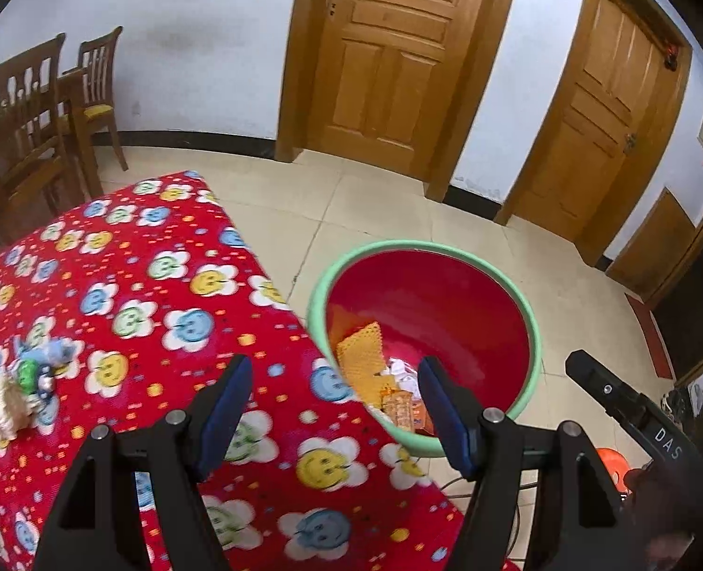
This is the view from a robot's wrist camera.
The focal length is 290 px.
Point <183, 223>: more than 600 millimetres from the lens or not? True or false? False.
Find which of point <529, 230> and point <338, 251> lies farther from the camera. point <529, 230>
I need the actual distance from point <464, 238> to point <529, 230>, not the on-screen one. [mm] Digits only. 666
Looking at this photo, what's the depth of point <483, 328> (mm)? Digits only. 351
What is the distance between the camera and point <450, 478> (mm)? Digits only. 604
Depth to point <464, 238>, please. [mm] Digits only. 1356
